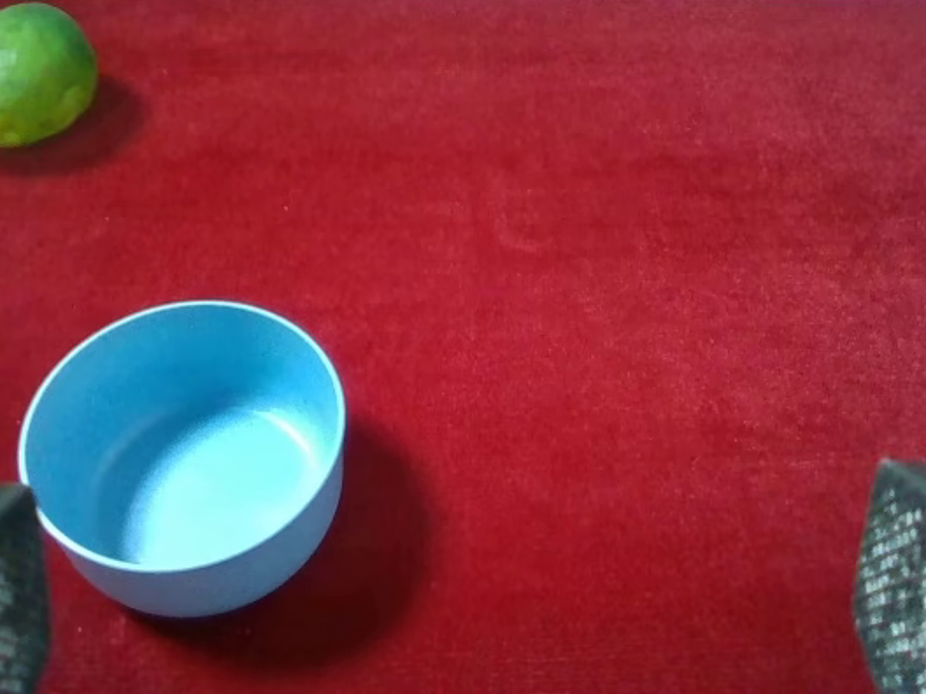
Prompt: How far across, left or right, is the blue bowl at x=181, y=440 from the jaws, in mm?
Response: Left: 101 mm.

Prompt: How far forward, along the gripper's axis, is the blue bowl from the tips of the jaws, in mm?
Response: 279 mm.

